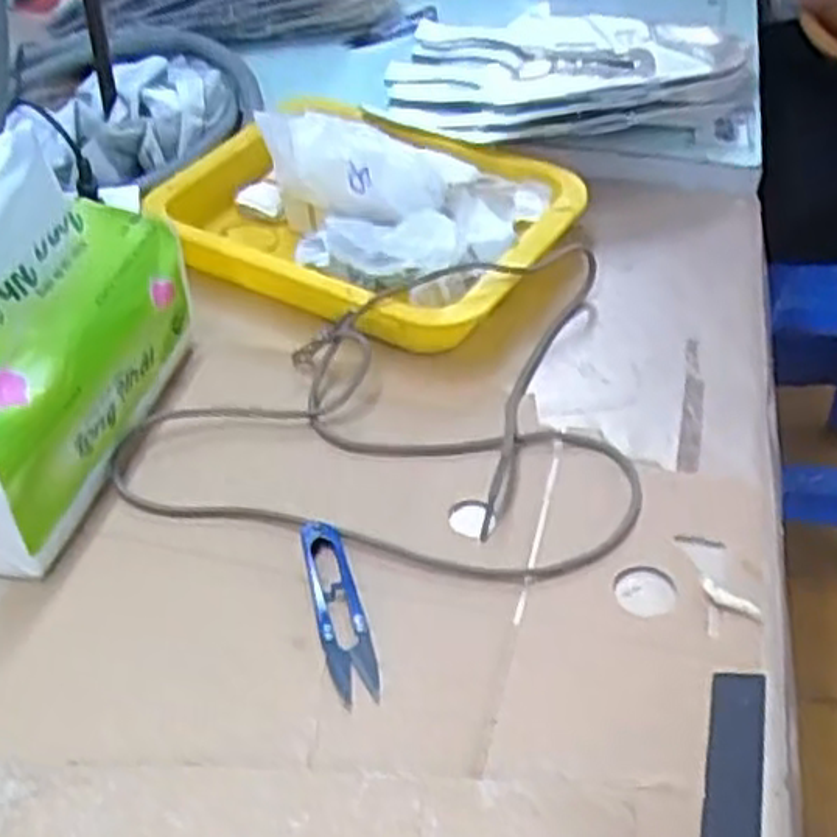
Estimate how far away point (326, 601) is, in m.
0.493
